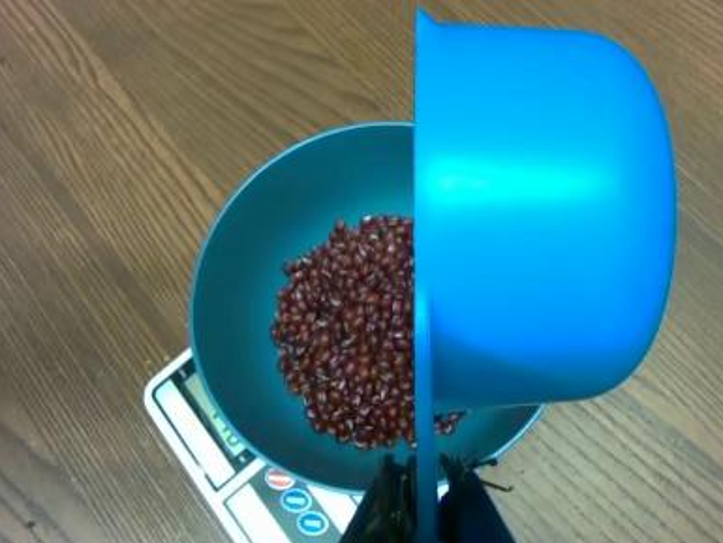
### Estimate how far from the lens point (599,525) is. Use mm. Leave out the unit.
313

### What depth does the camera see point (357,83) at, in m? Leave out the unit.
0.425

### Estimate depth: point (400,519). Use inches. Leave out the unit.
2.8

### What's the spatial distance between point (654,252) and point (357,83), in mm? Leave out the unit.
364

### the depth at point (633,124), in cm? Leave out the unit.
8.8

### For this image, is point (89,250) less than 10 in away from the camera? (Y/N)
N.

